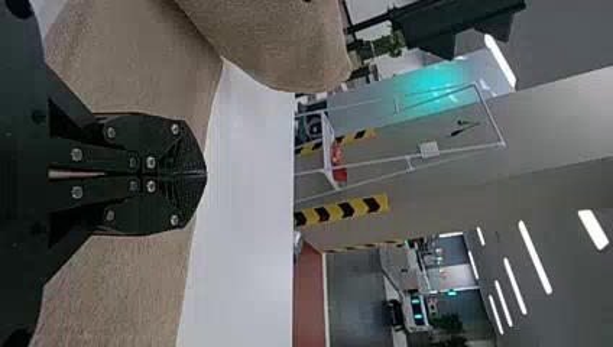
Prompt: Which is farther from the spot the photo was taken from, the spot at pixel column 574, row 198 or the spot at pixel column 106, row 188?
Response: the spot at pixel column 574, row 198

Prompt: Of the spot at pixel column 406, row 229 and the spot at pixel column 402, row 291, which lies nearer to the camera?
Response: the spot at pixel column 406, row 229

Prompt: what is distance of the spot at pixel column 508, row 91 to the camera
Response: 2.34m

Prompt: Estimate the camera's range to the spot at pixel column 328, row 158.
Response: 2.25m

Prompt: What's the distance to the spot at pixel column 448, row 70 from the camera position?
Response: 2.67m

